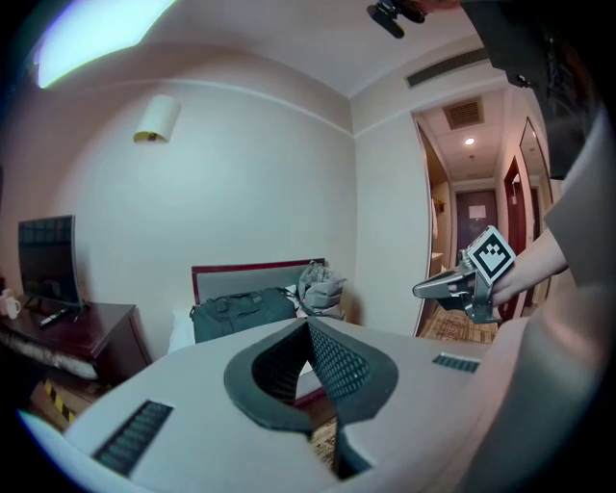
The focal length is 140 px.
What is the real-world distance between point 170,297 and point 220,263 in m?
0.358

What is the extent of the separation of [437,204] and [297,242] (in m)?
2.434

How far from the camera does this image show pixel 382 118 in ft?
3.395

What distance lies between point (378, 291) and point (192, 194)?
5.129ft

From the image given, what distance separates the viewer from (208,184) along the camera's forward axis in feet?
2.344

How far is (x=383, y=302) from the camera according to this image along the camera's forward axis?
1150mm

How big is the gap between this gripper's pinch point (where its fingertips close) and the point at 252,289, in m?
0.811

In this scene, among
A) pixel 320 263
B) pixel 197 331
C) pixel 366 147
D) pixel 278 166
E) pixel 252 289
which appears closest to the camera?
pixel 197 331

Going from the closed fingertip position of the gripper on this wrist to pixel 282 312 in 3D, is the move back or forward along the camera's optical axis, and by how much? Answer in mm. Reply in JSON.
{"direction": "forward", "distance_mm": 522}

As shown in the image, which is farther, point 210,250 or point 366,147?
point 366,147

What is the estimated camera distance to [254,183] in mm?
856

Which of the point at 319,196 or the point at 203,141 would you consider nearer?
the point at 203,141

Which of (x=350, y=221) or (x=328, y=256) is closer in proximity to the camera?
(x=328, y=256)

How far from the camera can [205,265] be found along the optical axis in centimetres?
72.6

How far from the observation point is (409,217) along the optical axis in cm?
97.2

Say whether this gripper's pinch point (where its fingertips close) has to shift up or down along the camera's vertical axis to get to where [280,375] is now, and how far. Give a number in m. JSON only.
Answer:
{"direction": "down", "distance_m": 0.028}

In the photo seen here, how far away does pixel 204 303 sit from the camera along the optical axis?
62.7 cm

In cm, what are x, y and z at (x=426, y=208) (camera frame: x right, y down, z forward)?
(89.8, -26.1, 85.8)

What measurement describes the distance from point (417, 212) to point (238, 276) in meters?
1.310

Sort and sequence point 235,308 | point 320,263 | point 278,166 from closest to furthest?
point 235,308 → point 278,166 → point 320,263

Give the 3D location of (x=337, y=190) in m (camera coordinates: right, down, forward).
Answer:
(0.302, -0.479, 1.225)

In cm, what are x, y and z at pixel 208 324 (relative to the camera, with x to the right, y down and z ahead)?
(-41.2, 34.8, 52.4)

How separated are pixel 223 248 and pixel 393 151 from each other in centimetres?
150.7

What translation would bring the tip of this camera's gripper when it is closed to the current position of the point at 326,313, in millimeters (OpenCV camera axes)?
(129, 347, 682)

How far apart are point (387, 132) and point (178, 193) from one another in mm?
1679

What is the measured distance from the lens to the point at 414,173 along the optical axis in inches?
35.63

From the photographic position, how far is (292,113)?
0.953 m
